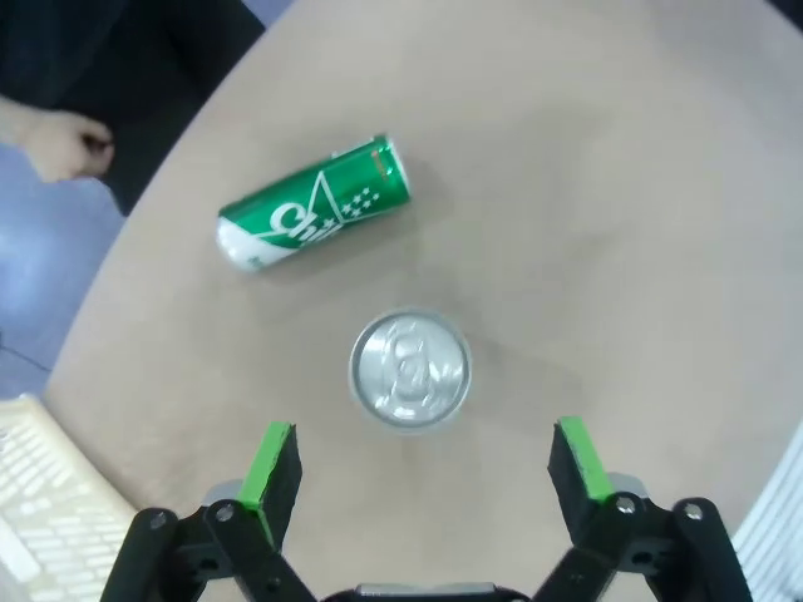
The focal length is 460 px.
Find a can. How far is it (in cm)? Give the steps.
Pixel: (353, 187)
Endpoints: (219, 247), (402, 164)
Apparent size = √((402 - 219)² + (247 - 164)²) = 201 px
Physical size ≈ 13.5 cm
Depth = focal length × physical size / apparent size = 460 × 13.5 / 201 = 30.9 cm
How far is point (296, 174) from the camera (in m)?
0.293
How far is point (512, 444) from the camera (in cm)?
31.1
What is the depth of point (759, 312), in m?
0.298
